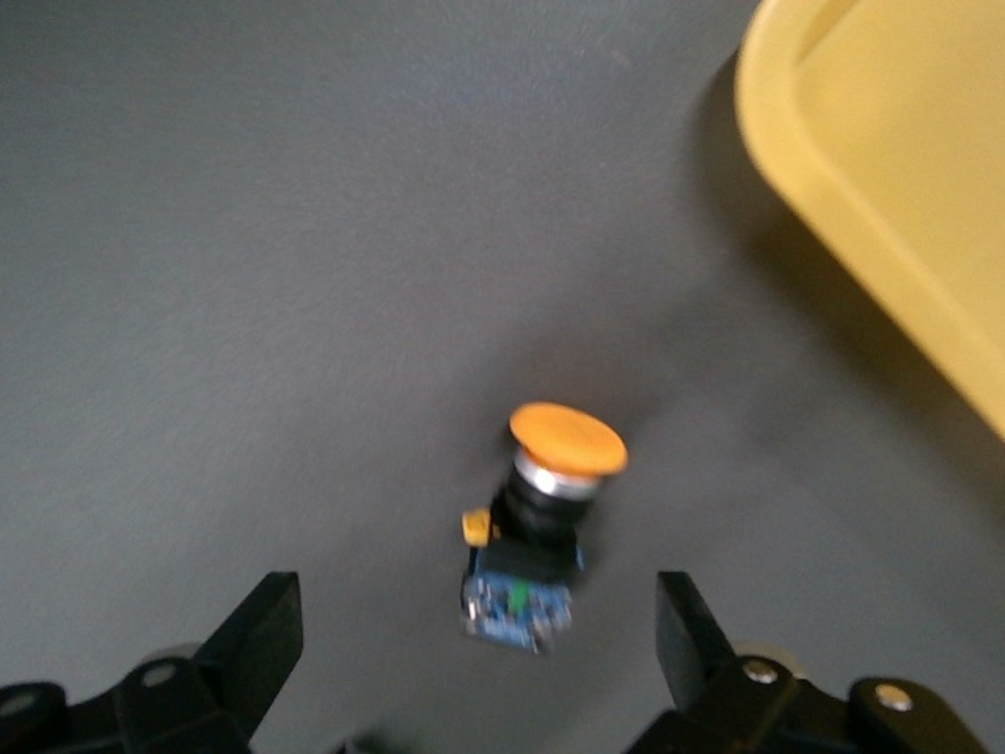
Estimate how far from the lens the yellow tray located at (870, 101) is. around 7.4 inches
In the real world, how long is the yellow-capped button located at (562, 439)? around 1.5 inches
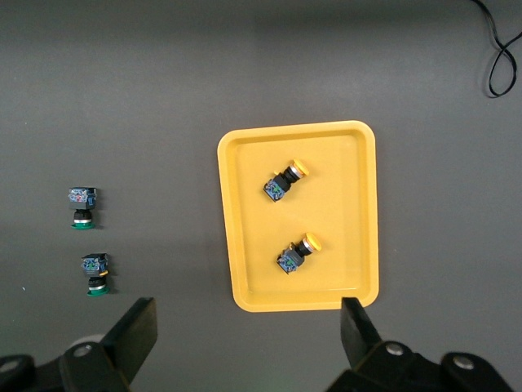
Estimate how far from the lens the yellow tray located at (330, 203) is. around 22.5 inches
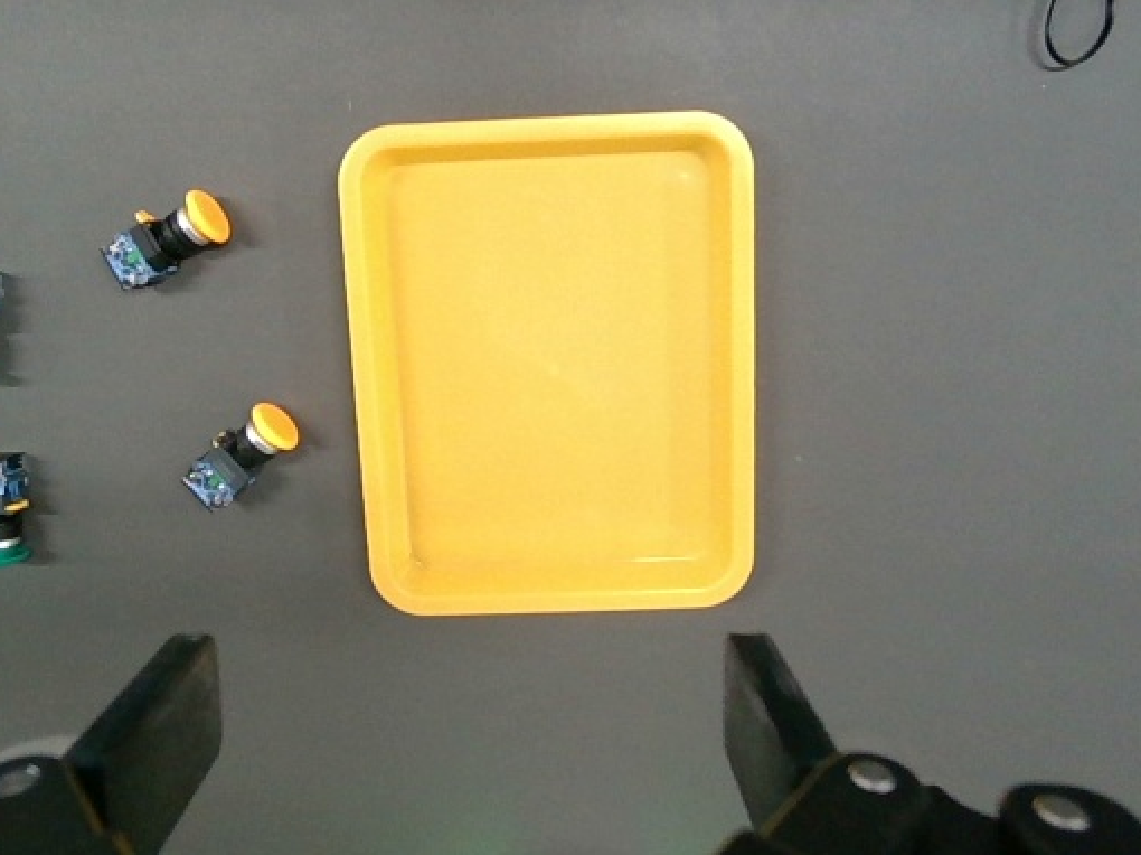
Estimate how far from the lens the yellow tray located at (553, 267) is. around 23.2 inches
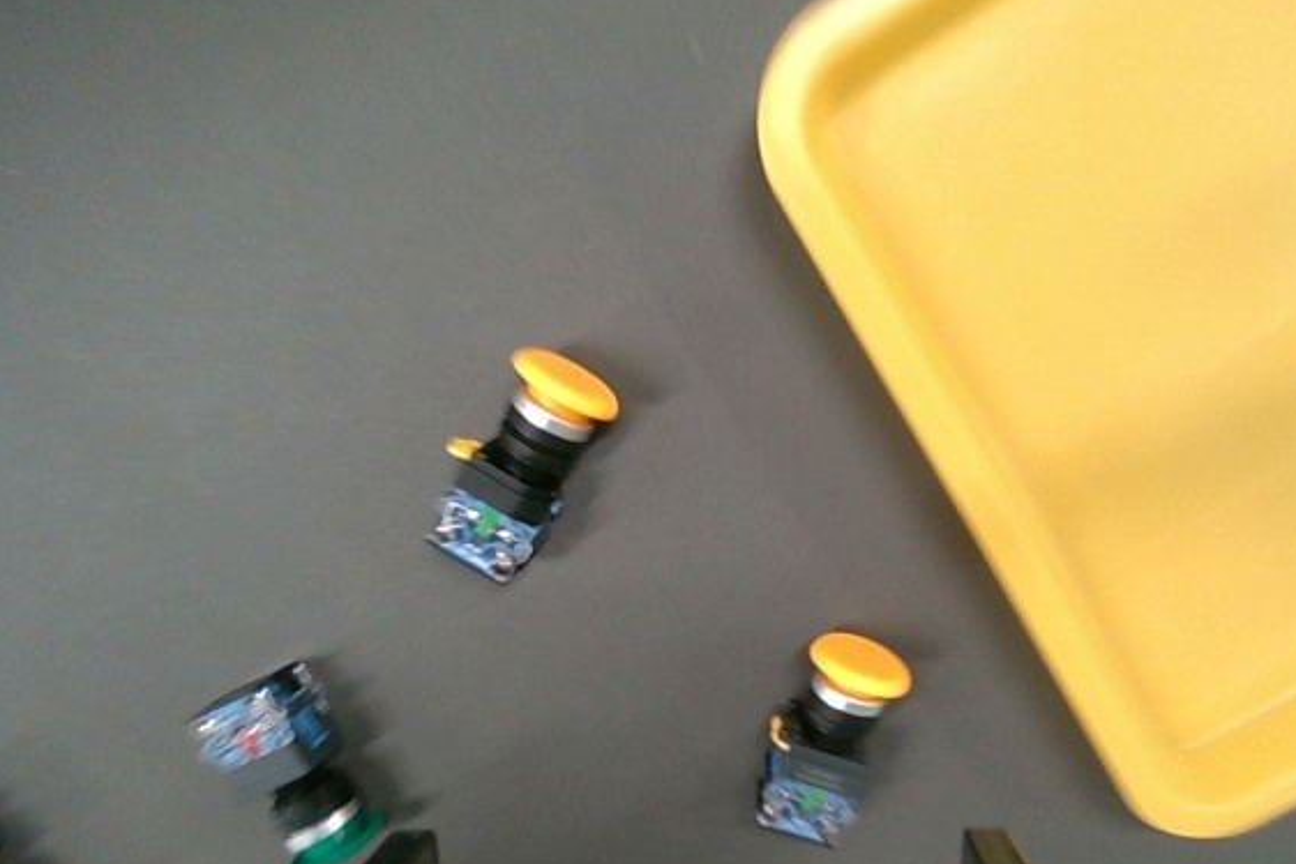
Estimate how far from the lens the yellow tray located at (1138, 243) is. around 12.2 inches
